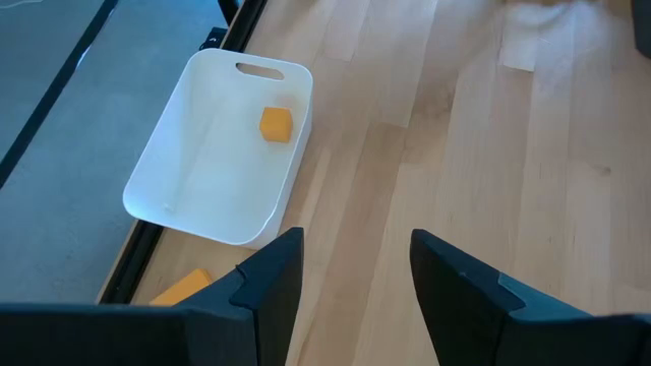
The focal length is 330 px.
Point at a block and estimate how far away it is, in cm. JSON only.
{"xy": [277, 125], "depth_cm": 39.0}
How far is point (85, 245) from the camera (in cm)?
127.9
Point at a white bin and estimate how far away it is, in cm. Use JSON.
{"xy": [209, 188], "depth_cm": 39.5}
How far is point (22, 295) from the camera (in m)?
1.216
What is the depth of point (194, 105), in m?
0.385
